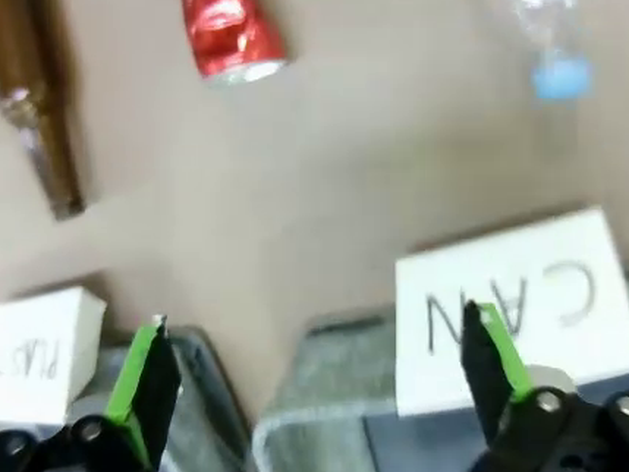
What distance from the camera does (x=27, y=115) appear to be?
316 mm

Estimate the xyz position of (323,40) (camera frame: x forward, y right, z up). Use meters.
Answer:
(0.305, 0.006, 0.116)

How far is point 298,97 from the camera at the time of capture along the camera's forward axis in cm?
32.0

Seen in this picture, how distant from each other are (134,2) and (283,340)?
0.846ft

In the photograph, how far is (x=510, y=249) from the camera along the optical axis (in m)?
0.288

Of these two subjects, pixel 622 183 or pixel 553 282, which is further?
pixel 622 183

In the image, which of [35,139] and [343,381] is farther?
[35,139]

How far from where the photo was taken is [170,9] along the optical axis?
1.037 feet

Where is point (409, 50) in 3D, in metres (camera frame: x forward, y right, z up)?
(0.296, 0.056, 0.107)

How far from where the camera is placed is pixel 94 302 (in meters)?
0.376

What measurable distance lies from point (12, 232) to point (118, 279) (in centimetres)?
11.1

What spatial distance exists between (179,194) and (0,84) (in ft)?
0.483

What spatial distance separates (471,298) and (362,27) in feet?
0.545

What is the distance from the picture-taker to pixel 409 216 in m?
0.330

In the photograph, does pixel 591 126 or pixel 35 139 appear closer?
pixel 591 126

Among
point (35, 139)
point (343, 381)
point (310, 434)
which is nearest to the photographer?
point (343, 381)

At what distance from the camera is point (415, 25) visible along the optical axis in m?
0.291

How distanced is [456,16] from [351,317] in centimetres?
20.5

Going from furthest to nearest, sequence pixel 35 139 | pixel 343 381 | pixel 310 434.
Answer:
pixel 310 434, pixel 35 139, pixel 343 381

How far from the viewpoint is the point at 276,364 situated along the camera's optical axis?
15.35 inches

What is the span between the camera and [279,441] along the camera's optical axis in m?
0.313

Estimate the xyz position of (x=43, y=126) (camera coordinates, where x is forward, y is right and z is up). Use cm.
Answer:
(32.4, -18.2, 7.2)

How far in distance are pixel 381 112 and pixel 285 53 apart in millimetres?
69
